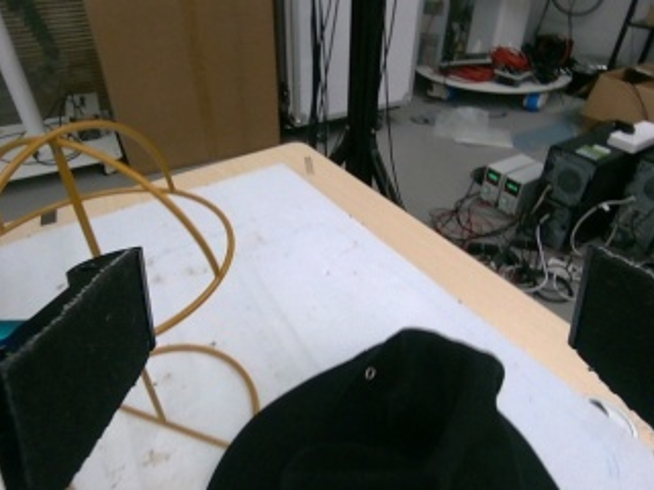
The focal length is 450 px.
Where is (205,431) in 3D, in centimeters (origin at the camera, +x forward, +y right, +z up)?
(35.4, -9.8, -15.1)

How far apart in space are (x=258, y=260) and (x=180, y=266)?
9.2 cm

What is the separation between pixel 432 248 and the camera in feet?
1.846

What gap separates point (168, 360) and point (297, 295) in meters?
0.147

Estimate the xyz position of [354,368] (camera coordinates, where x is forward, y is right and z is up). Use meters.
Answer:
(0.393, 0.024, -0.109)

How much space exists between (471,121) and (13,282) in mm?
2489

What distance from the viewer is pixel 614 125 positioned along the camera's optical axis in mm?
1571

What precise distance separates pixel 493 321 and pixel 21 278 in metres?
0.529

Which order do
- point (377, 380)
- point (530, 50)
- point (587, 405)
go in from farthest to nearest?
1. point (530, 50)
2. point (587, 405)
3. point (377, 380)

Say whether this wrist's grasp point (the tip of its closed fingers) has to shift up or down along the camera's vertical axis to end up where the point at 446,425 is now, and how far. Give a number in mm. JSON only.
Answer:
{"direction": "down", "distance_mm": 72}

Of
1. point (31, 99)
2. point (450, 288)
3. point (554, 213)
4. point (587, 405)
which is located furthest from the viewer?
point (31, 99)

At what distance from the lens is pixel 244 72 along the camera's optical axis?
2025mm

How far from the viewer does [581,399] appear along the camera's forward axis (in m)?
0.377

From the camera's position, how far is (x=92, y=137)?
6.952ft

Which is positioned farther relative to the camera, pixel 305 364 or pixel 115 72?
pixel 115 72

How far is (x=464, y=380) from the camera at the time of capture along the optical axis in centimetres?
20.8

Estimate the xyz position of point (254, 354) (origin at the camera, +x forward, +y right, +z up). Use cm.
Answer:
(41.8, -6.9, -10.3)

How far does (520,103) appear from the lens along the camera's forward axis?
2837mm

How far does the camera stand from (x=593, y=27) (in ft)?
9.454

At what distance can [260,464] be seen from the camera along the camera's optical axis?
318mm

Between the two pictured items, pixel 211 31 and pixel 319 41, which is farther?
pixel 211 31

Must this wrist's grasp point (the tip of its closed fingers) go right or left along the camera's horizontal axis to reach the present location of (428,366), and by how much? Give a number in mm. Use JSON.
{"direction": "right", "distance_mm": 50}

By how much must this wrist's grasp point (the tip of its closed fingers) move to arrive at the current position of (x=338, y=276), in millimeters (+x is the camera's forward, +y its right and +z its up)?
(396, 7, -30)

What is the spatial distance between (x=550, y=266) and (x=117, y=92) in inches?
71.58

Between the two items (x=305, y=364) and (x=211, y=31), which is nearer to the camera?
(x=305, y=364)

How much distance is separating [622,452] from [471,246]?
1329mm

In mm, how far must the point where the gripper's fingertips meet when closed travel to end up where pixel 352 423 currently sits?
232
